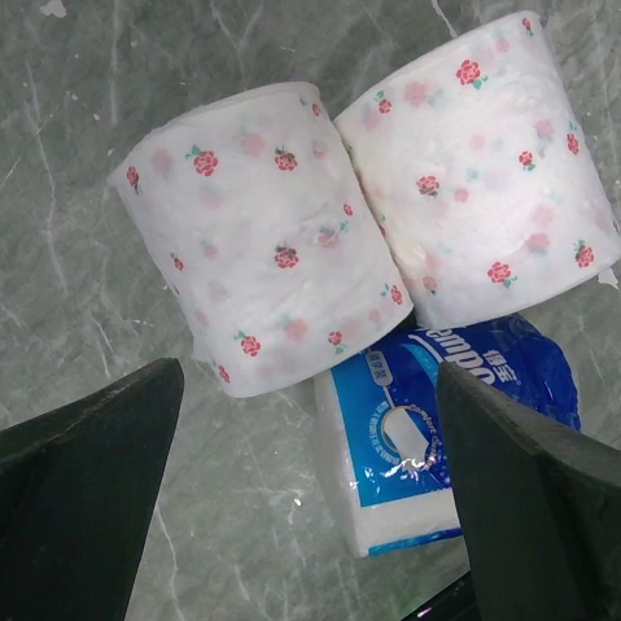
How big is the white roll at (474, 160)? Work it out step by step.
Actual size ≈ 11.2 cm
Edge pixels: (430, 53), (533, 304)
Size in the image = √((533 − 430)² + (304 − 53)²) = 271 px
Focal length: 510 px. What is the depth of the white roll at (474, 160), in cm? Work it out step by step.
Depth = focal length × actual size / size in the image = 510 × 11.2 / 271 = 21.1 cm
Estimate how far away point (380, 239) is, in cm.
23.4
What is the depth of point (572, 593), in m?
0.070
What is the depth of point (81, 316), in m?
0.304
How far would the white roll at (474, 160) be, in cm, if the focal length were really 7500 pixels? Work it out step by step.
Depth = focal length × actual size / size in the image = 7500 × 11.2 / 271 = 310.0 cm
